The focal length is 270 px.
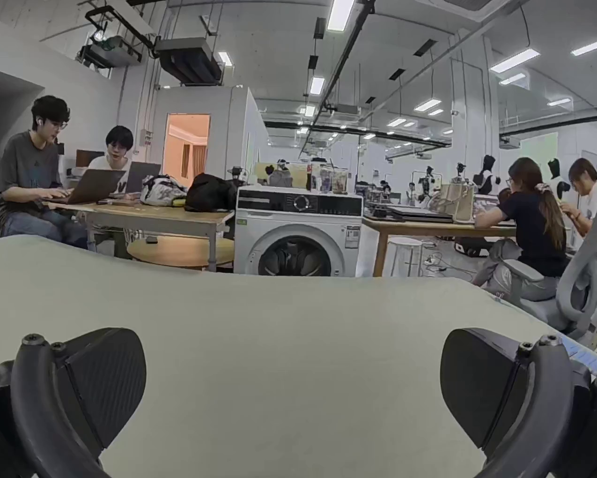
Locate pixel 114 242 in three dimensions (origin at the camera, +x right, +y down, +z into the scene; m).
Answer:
(-1.182, 0.056, 1.452)

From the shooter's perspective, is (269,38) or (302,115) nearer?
(269,38)

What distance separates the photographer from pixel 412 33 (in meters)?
5.051

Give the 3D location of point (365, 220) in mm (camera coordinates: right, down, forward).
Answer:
(319, -82, 1242)

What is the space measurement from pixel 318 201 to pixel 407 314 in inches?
26.48

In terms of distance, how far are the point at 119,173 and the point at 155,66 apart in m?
5.752

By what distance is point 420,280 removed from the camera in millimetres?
958

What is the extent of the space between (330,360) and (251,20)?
24.474ft

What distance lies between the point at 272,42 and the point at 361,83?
10.628 ft

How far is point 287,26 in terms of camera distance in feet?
17.884

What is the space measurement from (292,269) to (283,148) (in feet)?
23.548

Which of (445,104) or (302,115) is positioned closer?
(445,104)

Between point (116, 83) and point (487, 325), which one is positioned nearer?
point (487, 325)

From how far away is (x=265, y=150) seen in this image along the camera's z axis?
777.1 cm

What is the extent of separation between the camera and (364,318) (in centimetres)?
64.9

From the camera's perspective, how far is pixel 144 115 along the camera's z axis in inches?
193.81

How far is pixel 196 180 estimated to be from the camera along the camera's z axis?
1.138 metres

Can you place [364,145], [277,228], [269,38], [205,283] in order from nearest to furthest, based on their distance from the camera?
[205,283]
[277,228]
[269,38]
[364,145]

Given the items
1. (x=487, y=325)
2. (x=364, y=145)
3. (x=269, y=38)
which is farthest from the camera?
(x=364, y=145)

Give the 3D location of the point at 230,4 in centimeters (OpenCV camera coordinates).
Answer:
(-158.8, -533.5, 437.0)

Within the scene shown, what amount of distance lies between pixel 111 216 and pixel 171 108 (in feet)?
18.480

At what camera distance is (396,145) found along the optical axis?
25.330ft

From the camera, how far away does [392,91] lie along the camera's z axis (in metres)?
7.656
